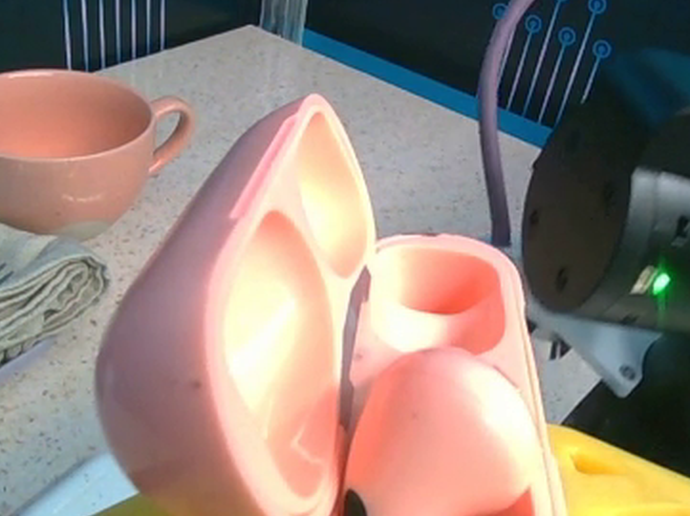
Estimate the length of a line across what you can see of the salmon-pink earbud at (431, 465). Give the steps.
Real span ≈ 1.3 cm
Opposite edges: (354, 436), (516, 498)
Span in the image = sqrt((516 - 354)^2 + (498 - 436)^2) = 173 px
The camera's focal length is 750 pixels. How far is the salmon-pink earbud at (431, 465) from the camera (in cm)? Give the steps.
Distance from the camera = focal length * real span / span in the image = 750 * 1.3 / 173 = 5.6 cm
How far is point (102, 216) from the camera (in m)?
0.45
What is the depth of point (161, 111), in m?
0.49
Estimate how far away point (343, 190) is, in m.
0.09
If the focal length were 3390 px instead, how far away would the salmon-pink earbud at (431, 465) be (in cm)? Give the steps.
Distance from the camera = focal length * real span / span in the image = 3390 * 1.3 / 173 = 25.5 cm
